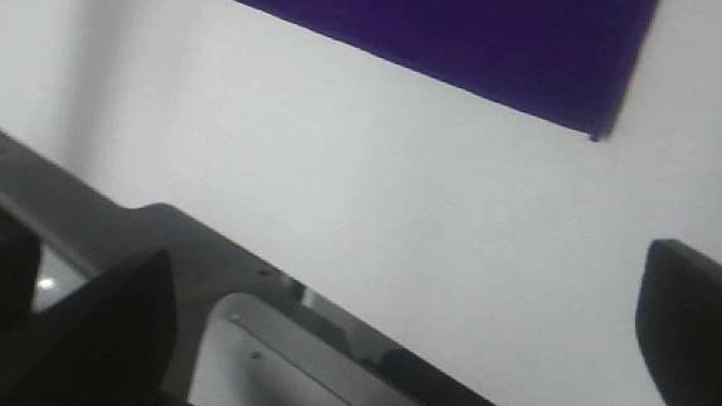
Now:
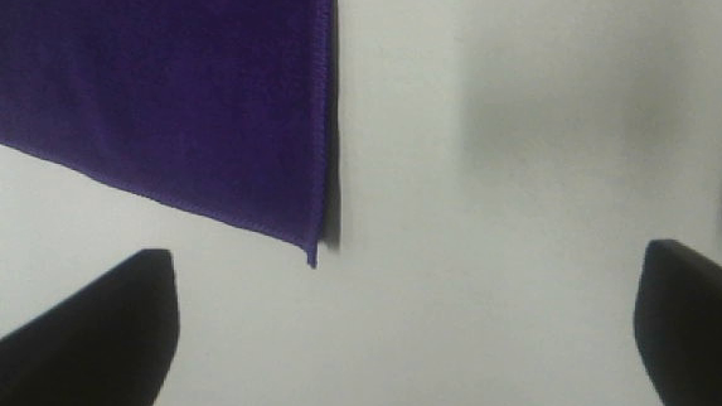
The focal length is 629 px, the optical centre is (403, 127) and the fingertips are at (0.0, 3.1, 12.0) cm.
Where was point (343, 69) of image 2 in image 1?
[658, 16]
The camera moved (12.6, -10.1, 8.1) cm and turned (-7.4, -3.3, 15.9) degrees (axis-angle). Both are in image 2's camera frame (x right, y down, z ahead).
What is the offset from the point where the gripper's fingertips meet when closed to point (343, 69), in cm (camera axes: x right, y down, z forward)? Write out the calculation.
Same point in image 1: (658, 16)
Lens distortion: small
Corrected for the turn = (658, 16) rotated by (7.4, 3.3, -15.9) degrees = (657, -149)
Shift in x = 657 - 343 = 314 px
Pixels from centre = 657 - 403 = 254 px
Depth = (focal length * move right - pixels from centre * move ahead) / shift = (629 * 12.6 - 254 * 8.1) / 314 = (7925.4 - 2057.4) / 314 = 5868 / 314 = 18.7 cm
Right of the camera = (x - centre x) * depth / focal length = (343 - 403) * 18.7 / 629 = -1.8 cm
Down from the camera = (y - centre y) * depth / focal length = (69 - 127) * 18.7 / 629 = -1.7 cm
From the fingertips = (right, down, depth) - fingertips = (-1.8, -1.7, 18.7) - (0.0, 3.1, 12.0) = (-1.8, -4.8, 6.7) cm
Is that point where the fingertips would close? no
